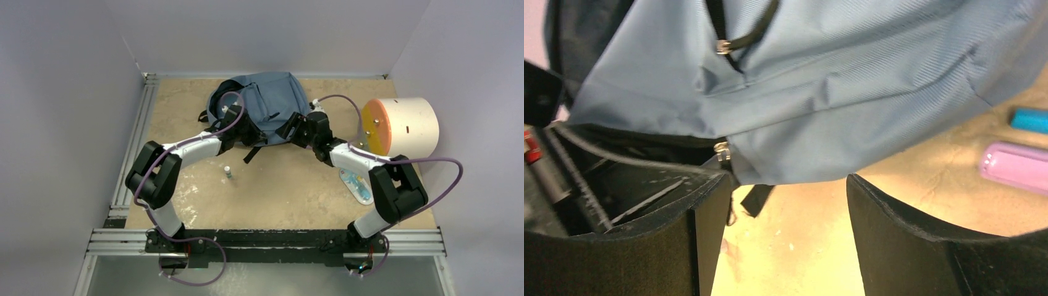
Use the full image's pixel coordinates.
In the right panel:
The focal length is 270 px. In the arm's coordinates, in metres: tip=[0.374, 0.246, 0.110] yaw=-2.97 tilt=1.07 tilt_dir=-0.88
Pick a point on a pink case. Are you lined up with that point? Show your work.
Pink case: at (1015, 165)
Where the gripper would land if it went straight down: (824, 174)
Offset right in the image: about 0.095 m
Offset up in the image: about 0.008 m
Image right, in the arm's axes = (cos(yaw), sin(yaw)) = (cos(-2.97), sin(-2.97)) = (-0.985, -0.171)
Image up, in the arm's axes = (-sin(yaw), cos(yaw)) = (0.171, -0.985)
Move = offset right * image right + offset up * image up = 0.095 * (-0.985, -0.171) + 0.008 * (0.171, -0.985) = (-0.092, -0.024) m
Target = tip + move = (0.374, 0.246) + (-0.092, -0.024) = (0.282, 0.222) m
Length of the move = sqrt((-0.092)^2 + (-0.024)^2) = 0.095 m
Lined up (within 0.02 m)? 0.095 >= 0.02, so no
